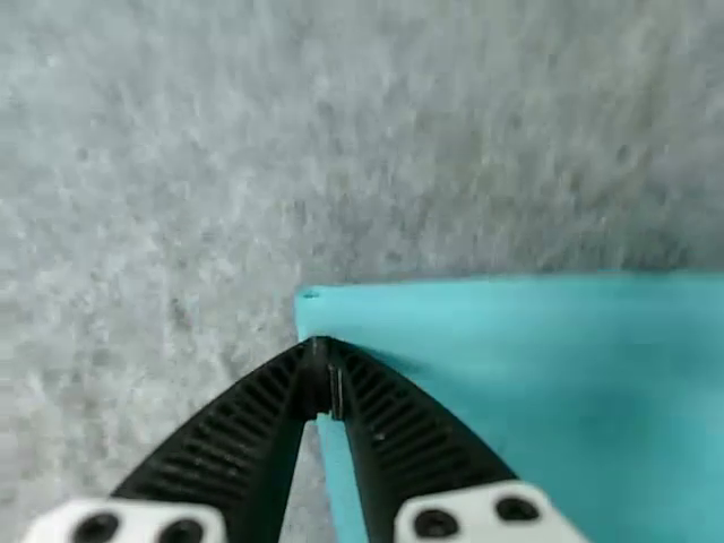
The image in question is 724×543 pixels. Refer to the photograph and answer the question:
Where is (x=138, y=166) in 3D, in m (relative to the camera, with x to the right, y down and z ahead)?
(-0.044, -0.020, 0.107)

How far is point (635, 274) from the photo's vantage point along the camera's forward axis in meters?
0.115

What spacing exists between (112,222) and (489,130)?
82 mm

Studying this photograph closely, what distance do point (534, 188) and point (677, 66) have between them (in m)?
0.036

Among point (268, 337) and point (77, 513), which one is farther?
point (268, 337)

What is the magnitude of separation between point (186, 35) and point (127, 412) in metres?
0.086

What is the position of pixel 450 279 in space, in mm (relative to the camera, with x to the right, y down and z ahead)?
(23, 3, 114)

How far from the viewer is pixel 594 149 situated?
0.107 meters

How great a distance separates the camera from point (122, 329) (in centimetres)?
11.7

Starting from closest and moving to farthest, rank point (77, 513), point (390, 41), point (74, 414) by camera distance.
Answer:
1. point (77, 513)
2. point (390, 41)
3. point (74, 414)

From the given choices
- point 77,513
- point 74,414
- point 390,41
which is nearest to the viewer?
point 77,513

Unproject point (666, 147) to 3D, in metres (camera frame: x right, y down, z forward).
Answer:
(0.066, -0.025, 0.107)

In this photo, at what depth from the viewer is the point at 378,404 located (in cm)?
10.2

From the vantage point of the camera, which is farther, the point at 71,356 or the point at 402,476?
the point at 71,356

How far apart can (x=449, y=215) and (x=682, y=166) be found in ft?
0.163

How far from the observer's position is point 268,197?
109 millimetres

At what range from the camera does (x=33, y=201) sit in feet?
0.357

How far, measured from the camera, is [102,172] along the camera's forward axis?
10.7cm

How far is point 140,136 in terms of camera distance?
105 mm

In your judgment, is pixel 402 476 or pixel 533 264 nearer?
pixel 402 476

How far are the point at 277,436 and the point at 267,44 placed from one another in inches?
2.95

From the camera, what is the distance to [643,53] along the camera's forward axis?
0.102 m
